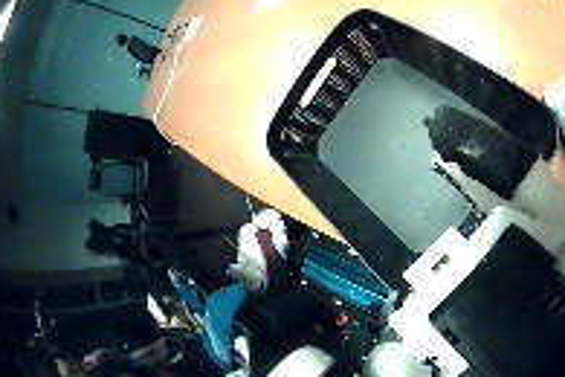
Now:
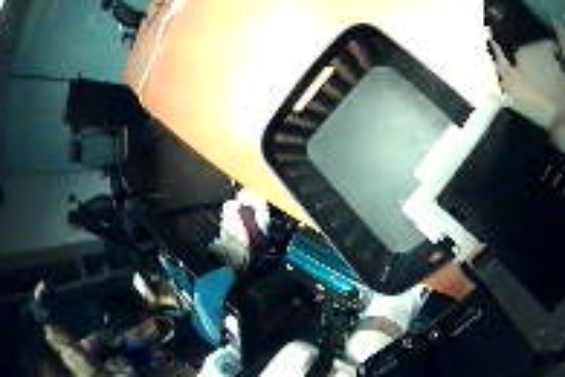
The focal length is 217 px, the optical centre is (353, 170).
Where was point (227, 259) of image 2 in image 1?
[243, 283]
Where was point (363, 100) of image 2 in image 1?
[371, 93]
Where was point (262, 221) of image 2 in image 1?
[279, 244]
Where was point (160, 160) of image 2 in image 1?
[180, 190]
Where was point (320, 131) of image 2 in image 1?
[328, 130]
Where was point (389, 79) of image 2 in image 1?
[398, 71]
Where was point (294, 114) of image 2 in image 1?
[298, 111]
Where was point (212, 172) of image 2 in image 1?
[231, 196]
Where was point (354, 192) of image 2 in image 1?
[368, 190]
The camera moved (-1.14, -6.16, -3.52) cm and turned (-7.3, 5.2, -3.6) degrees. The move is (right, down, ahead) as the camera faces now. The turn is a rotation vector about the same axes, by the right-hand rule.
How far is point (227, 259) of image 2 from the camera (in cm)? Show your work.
Match in image 1: (243, 283)
Lens distortion: too large to triangulate
Depth ≈ 120.2 cm
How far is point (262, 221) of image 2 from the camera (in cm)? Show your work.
Match in image 1: (279, 244)
Lens distortion: small
Corrected for the turn = (279, 244) rotated by (7.3, -5.2, 3.6) degrees = (255, 211)
Shift in y = 211 - 221 = -10 px
Pixels from centre = 211 - 170 = 41 px
Depth = (focal length * move down - pixels from centre * move ahead) / shift = (217 * (-6.16) - 41 * (-3.52)) / (-10) = (-1336.72 - (-144.32)) / (-10) = -1192.4 / (-10) = 119.2 cm
